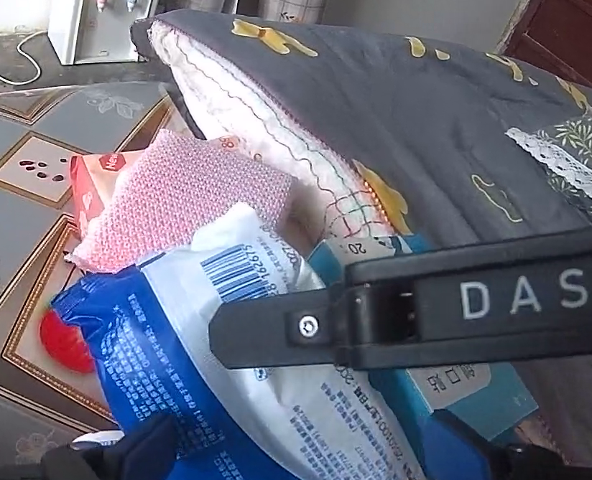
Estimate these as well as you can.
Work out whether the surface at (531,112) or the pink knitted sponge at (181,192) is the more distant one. The surface at (531,112).
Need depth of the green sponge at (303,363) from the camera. No green sponge in view.
